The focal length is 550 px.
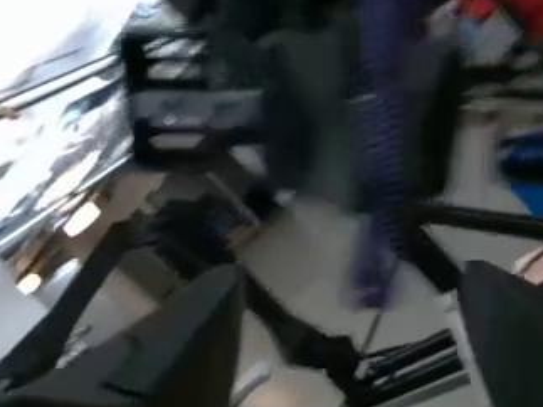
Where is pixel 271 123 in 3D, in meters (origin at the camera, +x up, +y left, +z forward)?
(0.030, 0.000, 0.206)

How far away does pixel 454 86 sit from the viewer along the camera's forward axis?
191 millimetres

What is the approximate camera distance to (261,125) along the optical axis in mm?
211

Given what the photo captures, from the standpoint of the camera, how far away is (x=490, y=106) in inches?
8.16

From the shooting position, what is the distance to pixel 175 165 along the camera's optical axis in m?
0.228

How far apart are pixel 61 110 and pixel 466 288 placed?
4374 millimetres

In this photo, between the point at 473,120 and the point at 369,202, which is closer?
the point at 369,202

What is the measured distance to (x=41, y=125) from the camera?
4.056m

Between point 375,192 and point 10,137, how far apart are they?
13.762 feet

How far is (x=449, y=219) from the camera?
0.610 m

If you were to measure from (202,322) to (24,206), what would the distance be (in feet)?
14.923

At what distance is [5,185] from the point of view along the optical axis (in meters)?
4.090

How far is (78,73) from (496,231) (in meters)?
3.931

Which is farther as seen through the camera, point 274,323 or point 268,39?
point 274,323

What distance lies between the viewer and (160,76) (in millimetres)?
223

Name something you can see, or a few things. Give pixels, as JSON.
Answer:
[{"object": "cable", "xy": [380, 120]}]

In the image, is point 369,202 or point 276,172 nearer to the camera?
point 369,202

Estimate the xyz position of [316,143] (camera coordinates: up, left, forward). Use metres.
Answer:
(0.020, -0.016, 0.186)
